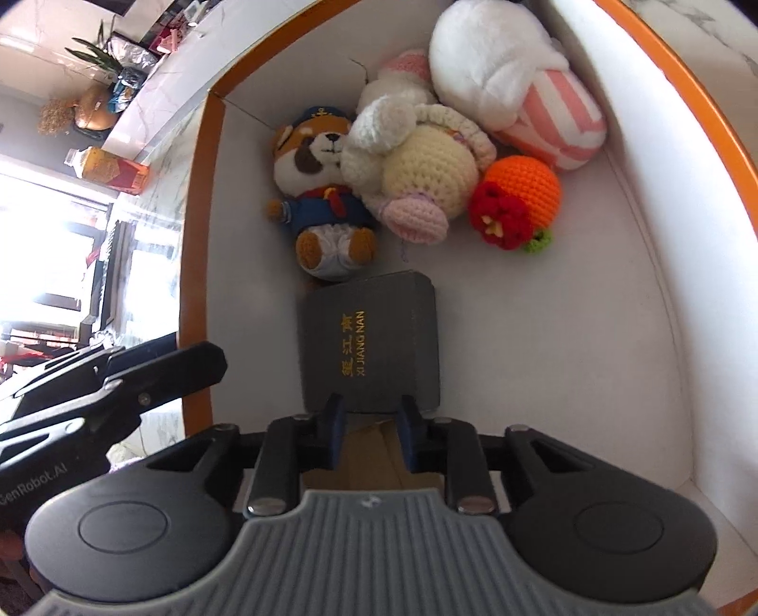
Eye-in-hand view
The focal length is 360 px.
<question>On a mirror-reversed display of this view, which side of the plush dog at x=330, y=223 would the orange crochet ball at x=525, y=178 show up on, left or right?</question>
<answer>left</answer>
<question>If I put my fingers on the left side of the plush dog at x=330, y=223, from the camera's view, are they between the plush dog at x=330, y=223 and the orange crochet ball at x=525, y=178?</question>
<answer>no</answer>
